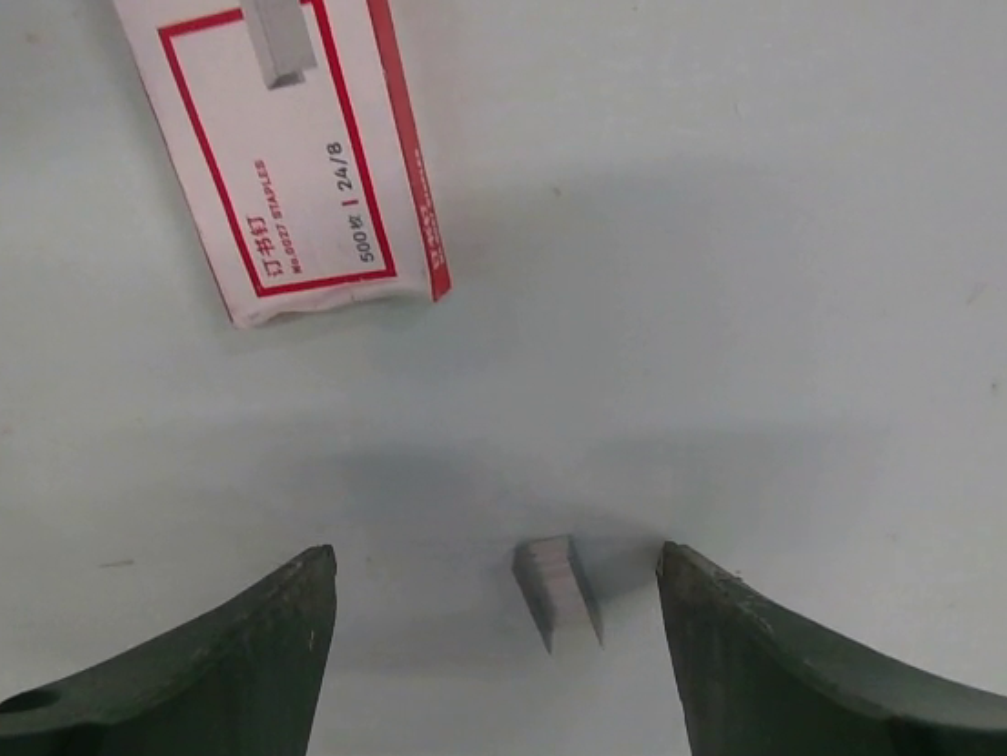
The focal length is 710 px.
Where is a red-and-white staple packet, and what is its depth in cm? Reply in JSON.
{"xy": [275, 95], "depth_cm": 10.4}
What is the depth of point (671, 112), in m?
0.11
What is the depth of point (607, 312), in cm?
12.3
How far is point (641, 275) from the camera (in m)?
0.12
